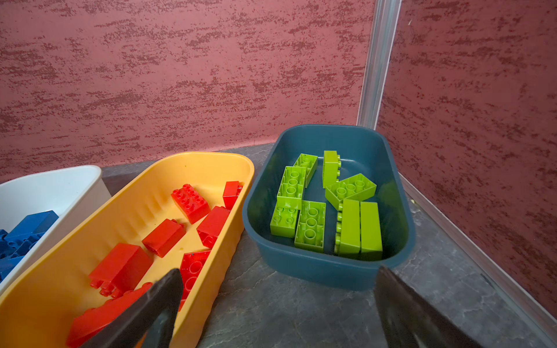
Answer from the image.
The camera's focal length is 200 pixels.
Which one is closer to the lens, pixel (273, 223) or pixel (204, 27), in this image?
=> Of pixel (273, 223) and pixel (204, 27), nearest the camera position is pixel (273, 223).
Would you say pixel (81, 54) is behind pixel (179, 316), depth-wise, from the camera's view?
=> yes
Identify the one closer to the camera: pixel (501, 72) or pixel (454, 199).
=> Of pixel (501, 72) and pixel (454, 199), the one in front from the camera's view is pixel (501, 72).
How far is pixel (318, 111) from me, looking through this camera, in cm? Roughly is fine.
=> Relative to the camera, pixel (318, 111) sits at a depth of 47 cm.
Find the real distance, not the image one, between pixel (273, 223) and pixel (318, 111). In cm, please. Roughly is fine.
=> The 3D distance between pixel (273, 223) and pixel (318, 111) comes to 31 cm.
